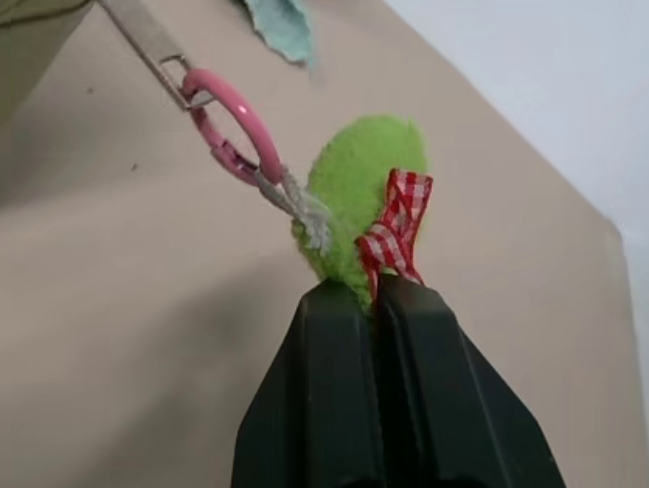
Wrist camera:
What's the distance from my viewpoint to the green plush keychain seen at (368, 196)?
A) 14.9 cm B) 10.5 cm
B
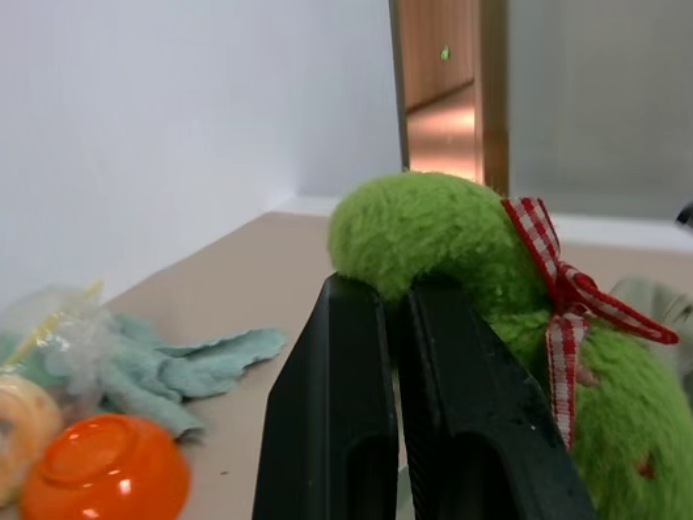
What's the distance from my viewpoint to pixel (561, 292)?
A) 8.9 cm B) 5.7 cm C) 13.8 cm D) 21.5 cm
A
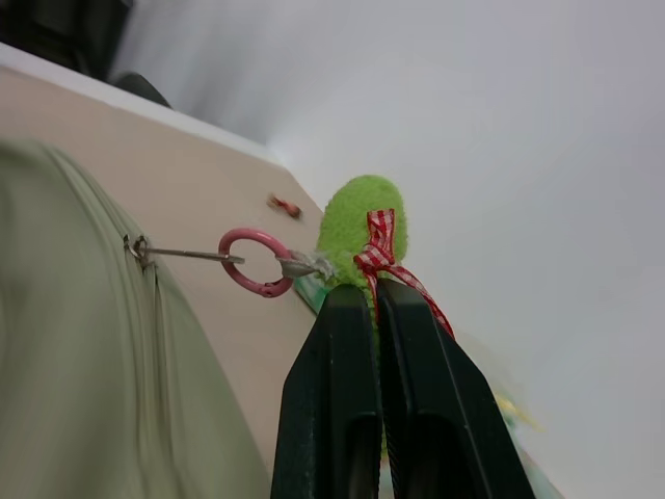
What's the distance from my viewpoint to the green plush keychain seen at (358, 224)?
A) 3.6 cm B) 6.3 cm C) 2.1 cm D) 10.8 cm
D
